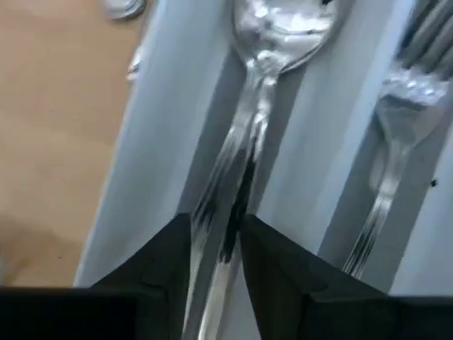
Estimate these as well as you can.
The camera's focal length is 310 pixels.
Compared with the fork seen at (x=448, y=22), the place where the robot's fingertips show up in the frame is lower.
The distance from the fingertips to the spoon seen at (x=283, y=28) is 7 cm.
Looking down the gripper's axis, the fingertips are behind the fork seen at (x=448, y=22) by 2 cm.
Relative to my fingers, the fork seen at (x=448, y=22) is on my right.
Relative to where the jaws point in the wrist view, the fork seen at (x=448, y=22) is 7 cm up.
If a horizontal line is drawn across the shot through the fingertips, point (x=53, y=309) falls below it.
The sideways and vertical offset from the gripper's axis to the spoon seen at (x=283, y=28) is 2 cm right and 7 cm up.
